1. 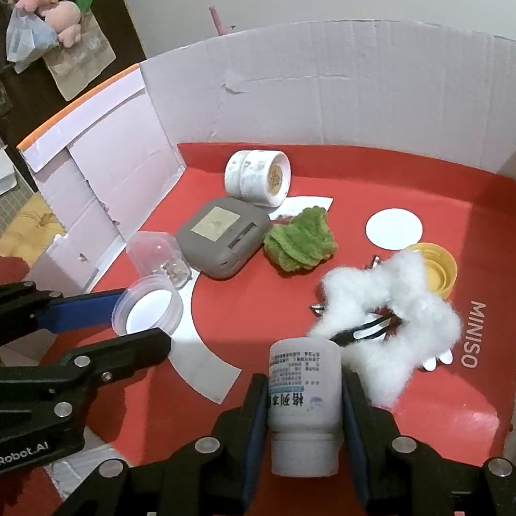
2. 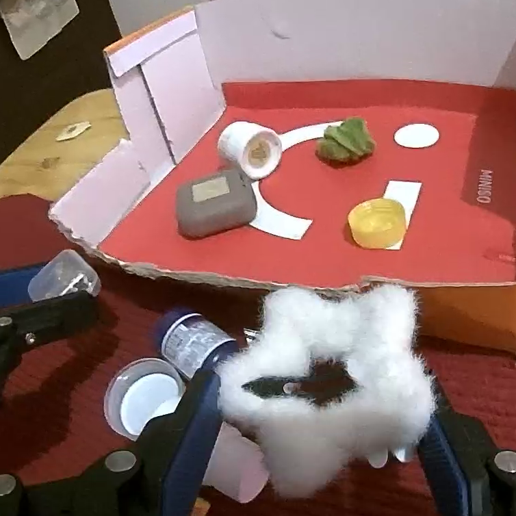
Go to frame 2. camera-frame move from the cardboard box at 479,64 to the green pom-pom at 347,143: 9.8 centimetres to the left, 6.7 centimetres down and 0.3 centimetres forward
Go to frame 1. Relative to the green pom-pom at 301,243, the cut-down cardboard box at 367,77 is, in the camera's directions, 3.5 centimetres to the right, 9.2 centimetres up and 1.3 centimetres back.
